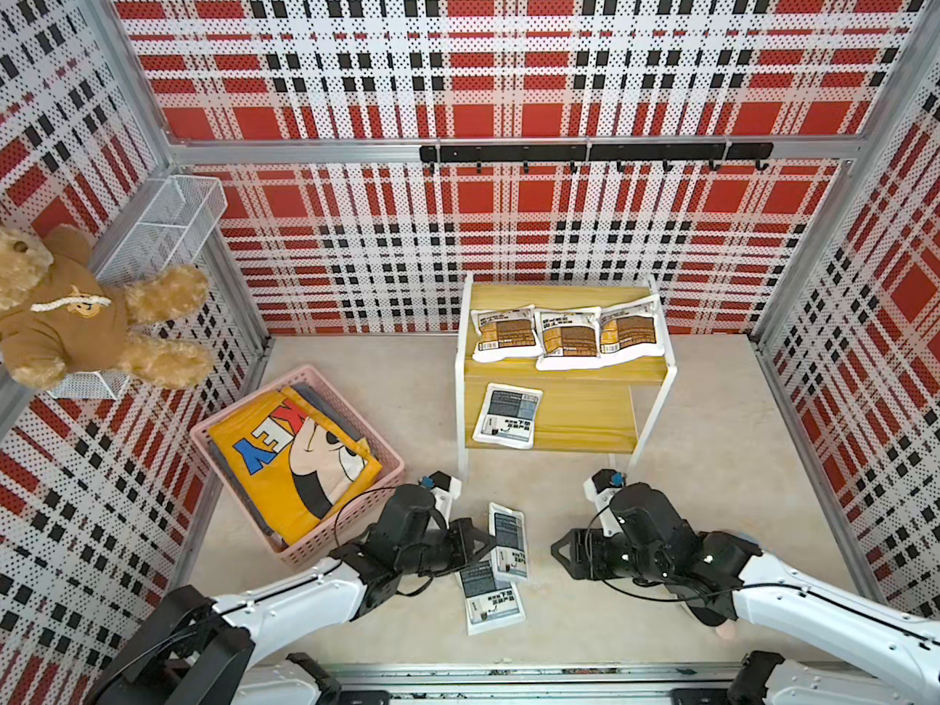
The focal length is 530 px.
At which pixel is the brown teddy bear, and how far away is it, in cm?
(48, 304), 55.6 cm
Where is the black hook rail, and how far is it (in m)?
(712, 153), 0.906 m
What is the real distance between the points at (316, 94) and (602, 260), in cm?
62.6
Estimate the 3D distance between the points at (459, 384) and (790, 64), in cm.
72.5
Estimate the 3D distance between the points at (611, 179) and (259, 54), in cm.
61.8
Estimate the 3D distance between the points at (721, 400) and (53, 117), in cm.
120.4
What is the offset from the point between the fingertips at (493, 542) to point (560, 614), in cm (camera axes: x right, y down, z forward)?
10.4, 10.8, -1.5
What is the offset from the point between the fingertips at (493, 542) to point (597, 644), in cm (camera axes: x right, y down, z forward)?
16.1, 14.9, -2.5
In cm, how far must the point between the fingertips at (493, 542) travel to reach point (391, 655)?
22.6
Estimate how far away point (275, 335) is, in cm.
127.0
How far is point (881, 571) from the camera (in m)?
0.918
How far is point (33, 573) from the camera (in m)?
0.655
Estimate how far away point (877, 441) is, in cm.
92.4
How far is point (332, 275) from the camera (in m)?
1.165
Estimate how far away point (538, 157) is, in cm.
90.5
